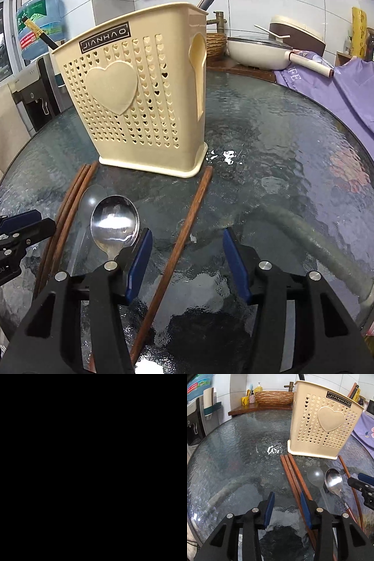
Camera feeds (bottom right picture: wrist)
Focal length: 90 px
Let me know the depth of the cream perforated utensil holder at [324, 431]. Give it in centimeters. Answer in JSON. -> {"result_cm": 14.6}
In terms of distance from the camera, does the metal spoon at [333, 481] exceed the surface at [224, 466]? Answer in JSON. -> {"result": false}
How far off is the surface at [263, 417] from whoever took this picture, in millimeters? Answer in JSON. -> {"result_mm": 388}
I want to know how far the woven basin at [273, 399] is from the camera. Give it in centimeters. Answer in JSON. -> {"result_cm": 55.3}
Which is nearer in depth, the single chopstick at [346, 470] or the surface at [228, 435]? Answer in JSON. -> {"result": "single chopstick at [346, 470]"}
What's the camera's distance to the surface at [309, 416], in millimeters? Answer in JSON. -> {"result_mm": 127}
